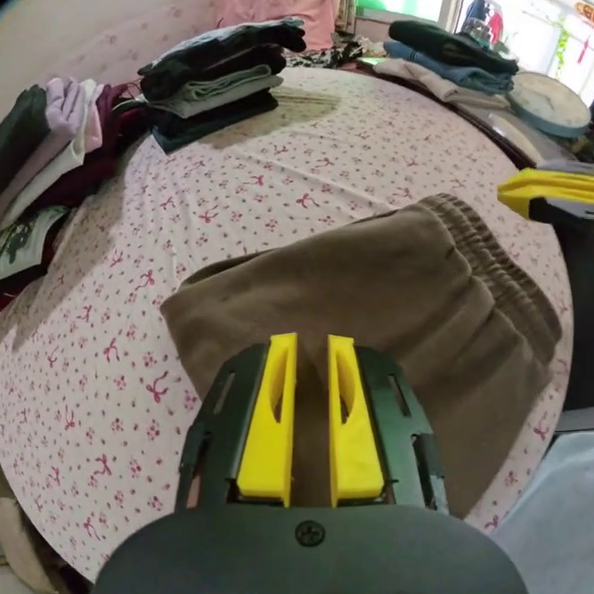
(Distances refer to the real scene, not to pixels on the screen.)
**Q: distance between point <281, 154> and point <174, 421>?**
My estimate is 39.9 centimeters.

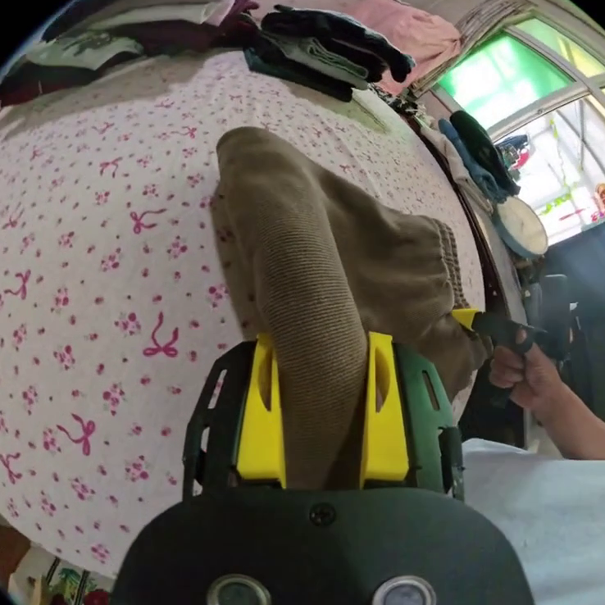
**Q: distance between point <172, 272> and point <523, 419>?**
My estimate is 86.2 centimeters.

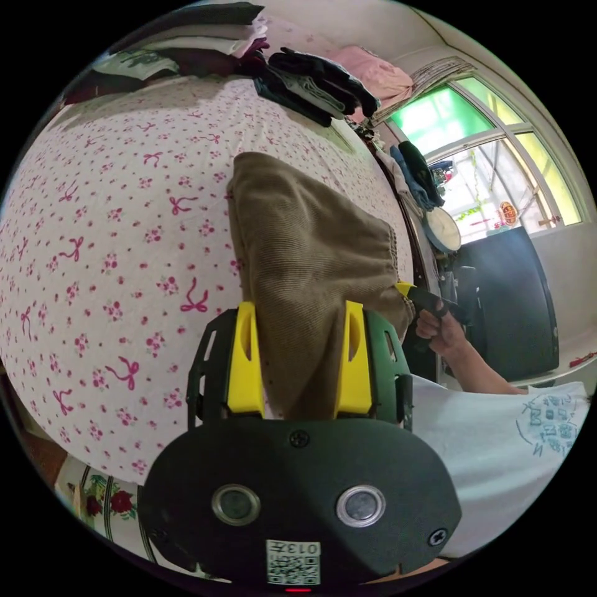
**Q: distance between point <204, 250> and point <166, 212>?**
My estimate is 5.9 centimeters.

